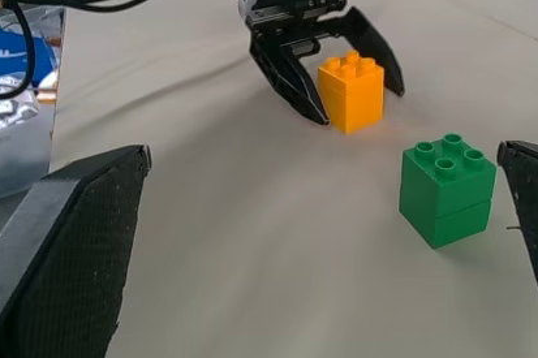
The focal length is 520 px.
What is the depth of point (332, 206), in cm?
27.1
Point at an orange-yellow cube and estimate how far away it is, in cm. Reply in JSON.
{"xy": [352, 87], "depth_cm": 31.2}
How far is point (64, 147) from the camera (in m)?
0.33
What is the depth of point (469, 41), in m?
0.45
